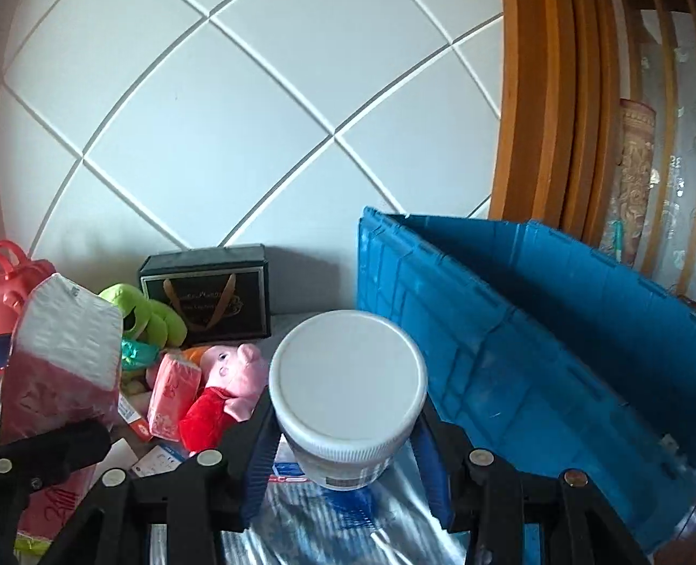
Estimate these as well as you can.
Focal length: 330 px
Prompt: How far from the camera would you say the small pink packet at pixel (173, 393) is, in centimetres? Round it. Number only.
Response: 40

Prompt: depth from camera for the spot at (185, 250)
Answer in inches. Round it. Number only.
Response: 28

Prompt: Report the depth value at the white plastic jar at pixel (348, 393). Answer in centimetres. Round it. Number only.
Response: 8

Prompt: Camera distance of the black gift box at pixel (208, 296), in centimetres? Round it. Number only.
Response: 64

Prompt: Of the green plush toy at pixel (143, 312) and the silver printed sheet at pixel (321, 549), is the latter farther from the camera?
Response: Nope

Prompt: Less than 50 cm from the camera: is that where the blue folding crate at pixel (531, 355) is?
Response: Yep

